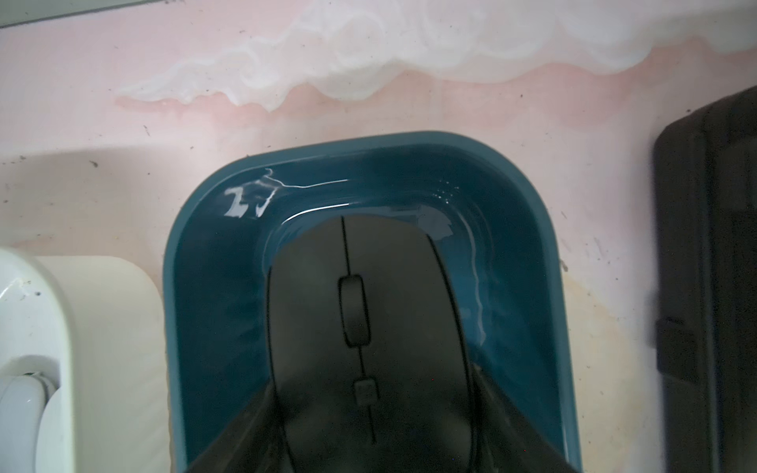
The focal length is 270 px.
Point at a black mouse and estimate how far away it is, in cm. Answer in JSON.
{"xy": [371, 371], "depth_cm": 7.2}
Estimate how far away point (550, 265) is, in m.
0.098
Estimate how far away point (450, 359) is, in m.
0.074
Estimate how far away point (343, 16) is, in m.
0.172
